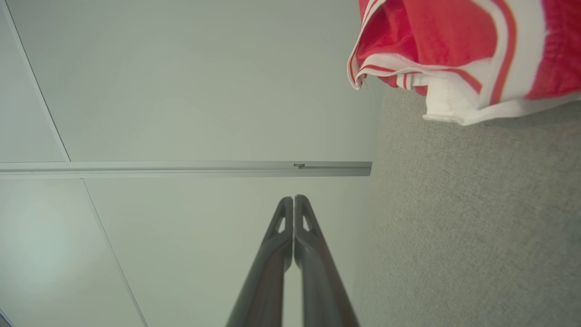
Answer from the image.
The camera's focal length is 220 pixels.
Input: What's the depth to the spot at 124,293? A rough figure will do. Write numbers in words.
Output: Forty-three inches
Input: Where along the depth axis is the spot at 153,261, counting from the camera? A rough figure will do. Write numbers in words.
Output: Thirty-eight inches
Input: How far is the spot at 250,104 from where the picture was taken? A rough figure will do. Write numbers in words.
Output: Twenty-six inches
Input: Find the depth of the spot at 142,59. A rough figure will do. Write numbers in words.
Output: Twenty-four inches
